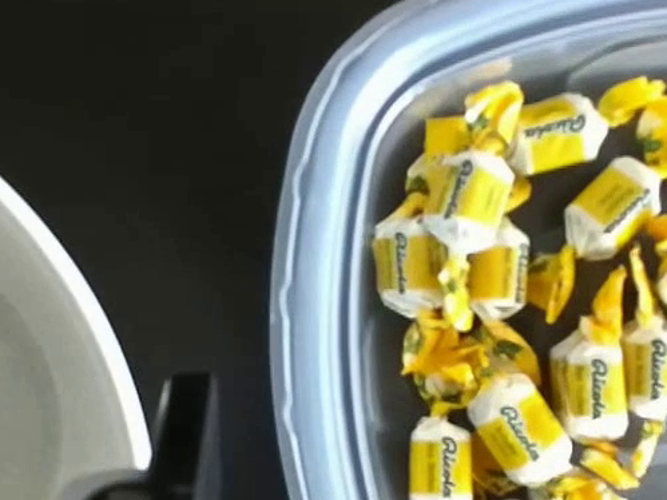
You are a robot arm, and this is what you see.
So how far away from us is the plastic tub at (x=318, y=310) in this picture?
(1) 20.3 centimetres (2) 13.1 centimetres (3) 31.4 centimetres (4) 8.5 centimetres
(1)
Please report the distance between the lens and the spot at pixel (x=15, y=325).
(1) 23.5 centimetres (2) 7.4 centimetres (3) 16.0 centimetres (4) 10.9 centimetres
(1)
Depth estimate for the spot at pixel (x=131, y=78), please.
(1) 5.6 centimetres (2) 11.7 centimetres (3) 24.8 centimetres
(3)
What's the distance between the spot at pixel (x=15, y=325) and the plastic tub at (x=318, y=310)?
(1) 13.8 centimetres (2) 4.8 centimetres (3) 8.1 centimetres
(3)
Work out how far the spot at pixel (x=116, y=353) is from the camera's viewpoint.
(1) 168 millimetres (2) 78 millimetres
(1)
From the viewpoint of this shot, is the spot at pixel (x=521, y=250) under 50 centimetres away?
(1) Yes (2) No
(1)
